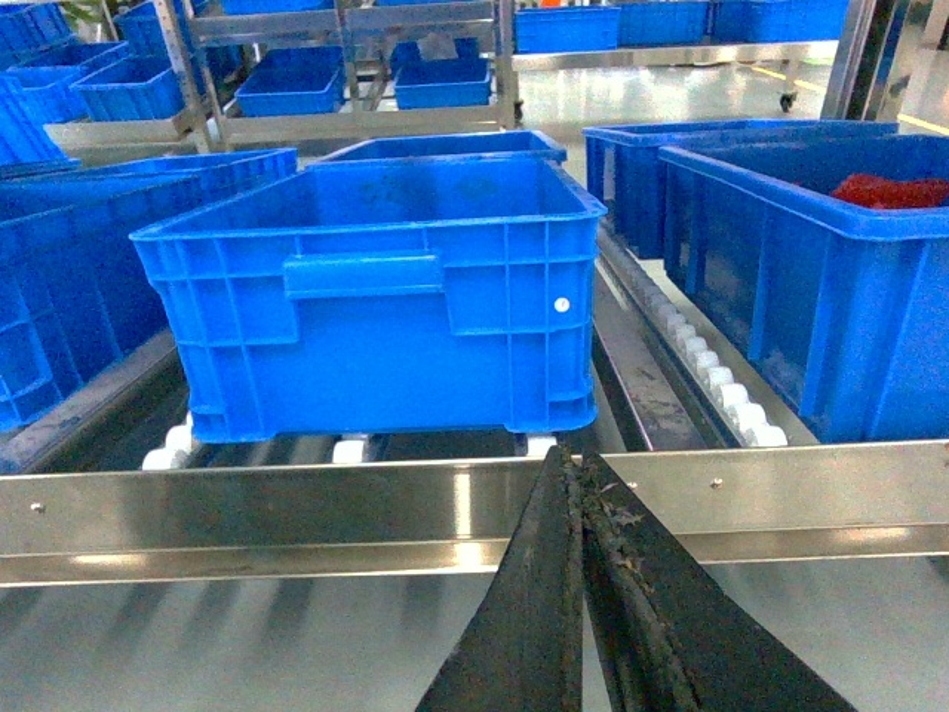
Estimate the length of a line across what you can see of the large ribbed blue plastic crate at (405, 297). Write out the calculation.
Actual size ~ 28.9 cm
Opposite edges: (166, 305), (591, 291)
Apparent size = sqrt((591 - 166)**2 + (305 - 291)**2) = 425 px
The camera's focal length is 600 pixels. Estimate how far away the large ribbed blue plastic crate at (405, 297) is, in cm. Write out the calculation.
Distance from the camera = focal length * actual size / apparent size = 600 * 28.9 / 425 = 40.8 cm
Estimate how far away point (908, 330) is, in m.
0.373
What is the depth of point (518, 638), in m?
0.062
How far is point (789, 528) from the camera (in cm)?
42.4
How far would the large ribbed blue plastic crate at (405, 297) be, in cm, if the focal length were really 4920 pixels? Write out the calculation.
Distance from the camera = focal length * actual size / apparent size = 4920 * 28.9 / 425 = 334.6 cm
